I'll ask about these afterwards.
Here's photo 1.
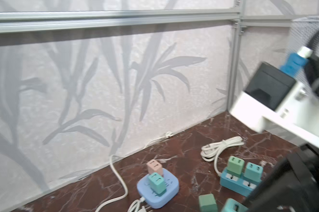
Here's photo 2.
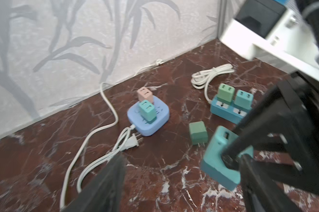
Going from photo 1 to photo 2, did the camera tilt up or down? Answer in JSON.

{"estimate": "down"}

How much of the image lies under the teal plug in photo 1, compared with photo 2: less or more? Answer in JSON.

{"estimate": "less"}

